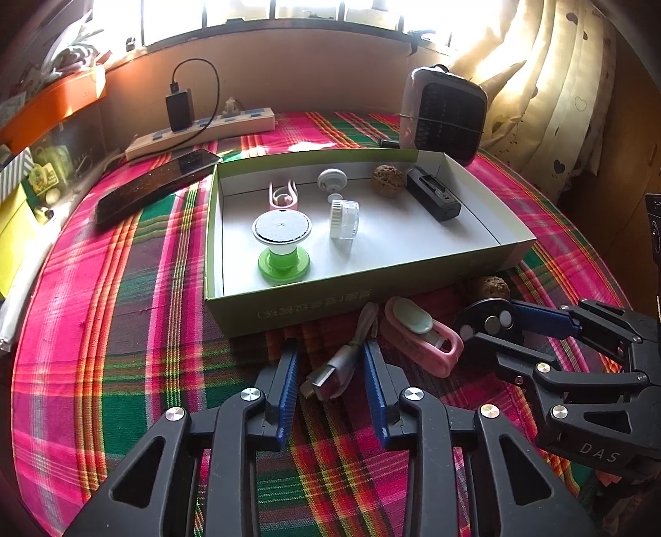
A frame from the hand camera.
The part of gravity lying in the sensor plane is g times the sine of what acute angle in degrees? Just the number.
42
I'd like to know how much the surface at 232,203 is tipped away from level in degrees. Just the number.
2
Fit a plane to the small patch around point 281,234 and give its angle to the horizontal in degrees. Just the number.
1
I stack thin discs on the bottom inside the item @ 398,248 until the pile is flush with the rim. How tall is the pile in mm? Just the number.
36
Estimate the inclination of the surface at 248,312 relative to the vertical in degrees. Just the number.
1
